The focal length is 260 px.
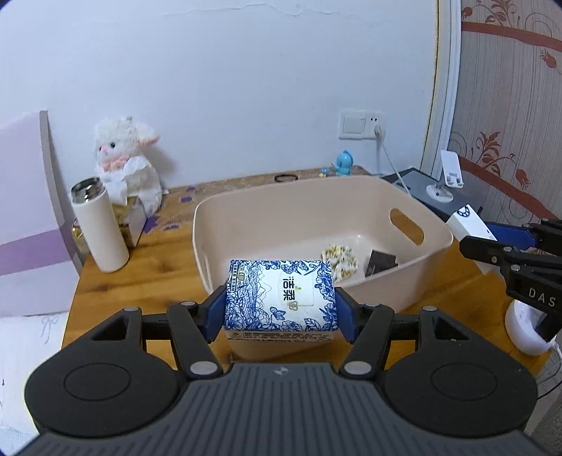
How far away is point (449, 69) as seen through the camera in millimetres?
646

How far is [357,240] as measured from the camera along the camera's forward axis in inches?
17.48

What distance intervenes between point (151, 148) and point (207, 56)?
0.26 metres

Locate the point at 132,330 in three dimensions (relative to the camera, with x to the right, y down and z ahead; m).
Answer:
(-0.051, 0.035, 0.074)

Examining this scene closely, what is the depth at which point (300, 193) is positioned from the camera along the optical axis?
0.39 meters

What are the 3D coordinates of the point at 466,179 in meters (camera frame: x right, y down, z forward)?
(0.655, -0.174, 0.753)

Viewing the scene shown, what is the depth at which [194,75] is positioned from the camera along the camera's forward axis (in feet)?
1.64

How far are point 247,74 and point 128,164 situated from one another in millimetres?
339

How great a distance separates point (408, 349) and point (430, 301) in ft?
0.33

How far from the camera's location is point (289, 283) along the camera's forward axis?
0.14 m

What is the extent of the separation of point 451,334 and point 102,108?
0.69m

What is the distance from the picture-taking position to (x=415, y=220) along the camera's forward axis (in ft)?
1.12

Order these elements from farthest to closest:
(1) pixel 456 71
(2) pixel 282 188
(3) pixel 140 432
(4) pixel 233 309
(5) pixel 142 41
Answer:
(1) pixel 456 71 → (5) pixel 142 41 → (2) pixel 282 188 → (4) pixel 233 309 → (3) pixel 140 432

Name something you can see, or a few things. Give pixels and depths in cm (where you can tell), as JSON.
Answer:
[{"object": "beige plastic bin", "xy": [433, 229], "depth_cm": 30.7}, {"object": "blue-and-white tissue pack", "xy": [281, 298], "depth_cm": 13.4}, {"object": "white thermos", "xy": [100, 233], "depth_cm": 33.2}, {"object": "dark packet", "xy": [381, 264]}, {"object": "blue figurine", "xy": [344, 163], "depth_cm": 67.0}, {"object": "floral packet", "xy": [342, 260], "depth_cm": 38.1}]

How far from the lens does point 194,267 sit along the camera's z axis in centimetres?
39.4

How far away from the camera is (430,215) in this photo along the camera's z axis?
1.022 feet

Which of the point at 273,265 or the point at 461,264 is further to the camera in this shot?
the point at 461,264

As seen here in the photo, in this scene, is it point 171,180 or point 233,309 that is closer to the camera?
point 233,309
